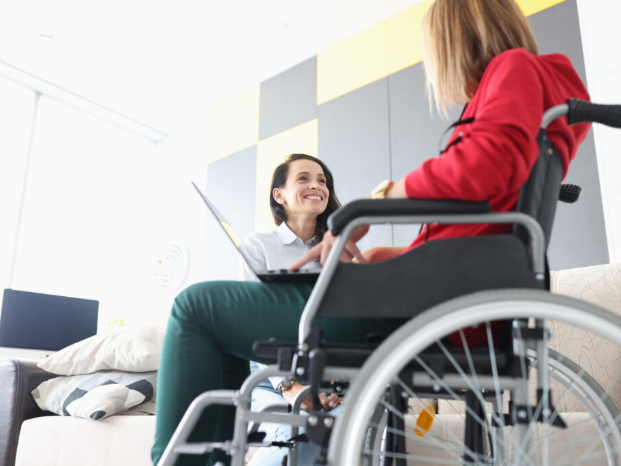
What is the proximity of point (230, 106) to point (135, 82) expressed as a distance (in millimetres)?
729

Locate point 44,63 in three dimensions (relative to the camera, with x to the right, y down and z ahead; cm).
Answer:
(-189, -120, 386)

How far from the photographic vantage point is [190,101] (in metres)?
4.38

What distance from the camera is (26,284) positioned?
3883mm

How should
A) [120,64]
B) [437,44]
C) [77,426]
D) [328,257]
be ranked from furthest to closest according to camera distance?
1. [120,64]
2. [77,426]
3. [437,44]
4. [328,257]

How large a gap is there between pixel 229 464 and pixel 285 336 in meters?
0.33

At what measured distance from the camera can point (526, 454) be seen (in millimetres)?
730

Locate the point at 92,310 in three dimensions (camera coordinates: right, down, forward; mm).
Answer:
(-1372, 489, 3410)

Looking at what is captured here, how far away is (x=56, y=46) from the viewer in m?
3.67

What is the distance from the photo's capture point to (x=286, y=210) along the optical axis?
216cm

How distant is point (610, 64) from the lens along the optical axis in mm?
2387

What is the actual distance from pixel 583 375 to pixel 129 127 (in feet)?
14.5

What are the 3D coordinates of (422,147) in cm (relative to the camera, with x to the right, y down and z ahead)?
(62, -47, 298)

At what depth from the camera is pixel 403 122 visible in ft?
10.2

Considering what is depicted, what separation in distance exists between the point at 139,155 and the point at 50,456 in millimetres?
3224

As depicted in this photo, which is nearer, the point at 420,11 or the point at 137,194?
the point at 420,11

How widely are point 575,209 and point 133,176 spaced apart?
364 cm

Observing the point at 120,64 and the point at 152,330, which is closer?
the point at 152,330

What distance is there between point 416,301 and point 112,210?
4.19 meters

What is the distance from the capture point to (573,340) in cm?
164

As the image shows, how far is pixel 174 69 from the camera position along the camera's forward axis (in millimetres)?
3935

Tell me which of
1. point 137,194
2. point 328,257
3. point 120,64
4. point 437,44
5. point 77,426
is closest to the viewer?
point 328,257
